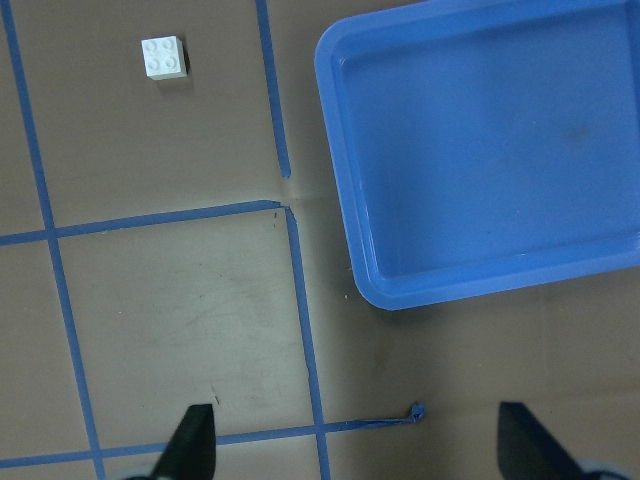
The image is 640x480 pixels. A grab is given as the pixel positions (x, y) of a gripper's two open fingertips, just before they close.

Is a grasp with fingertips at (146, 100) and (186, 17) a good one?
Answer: Yes

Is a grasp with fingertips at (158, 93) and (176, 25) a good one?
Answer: Yes

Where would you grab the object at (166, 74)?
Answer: [[138, 63], [195, 56]]

